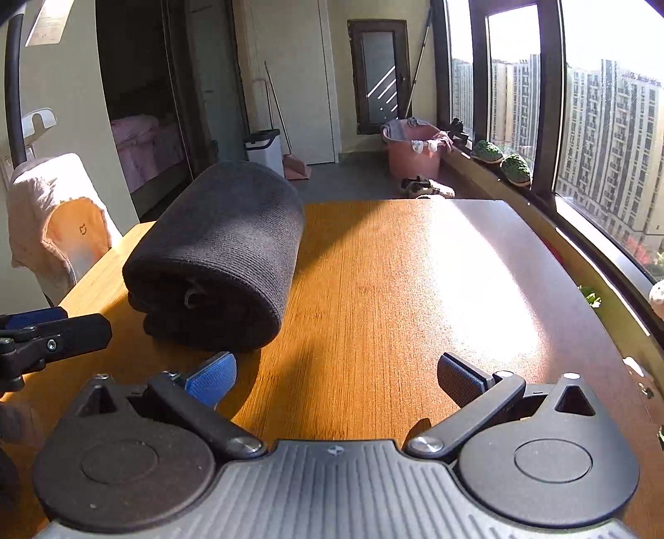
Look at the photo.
Depth-wise, the pink basin at <415, 151> or the table at <394, 282>: which comes first?
(A) the pink basin
(B) the table
B
If I'm looking through this camera, how far away is point <200, 346>?
(A) 0.06 metres
(B) 0.32 metres
(C) 0.10 metres
(D) 0.18 metres
D
Give me the range from the camera to point <202, 425>.
(A) 0.09 metres
(B) 0.13 metres
(C) 0.06 metres
C
Which is further into the scene, point <513, 139> or point <284, 22>?
(A) point <284, 22>
(B) point <513, 139>
A
Relative to the camera, is point <465, 256> farther off than point <281, 100>?
(A) Yes
(B) No
B
How far away does the white bin at <264, 149> sit from the point where this was shot?
(A) 0.82 metres
(B) 1.20 metres
(C) 1.76 metres
C
i need the depth for point <416, 69>
(A) 3.40 metres
(B) 1.97 metres
B
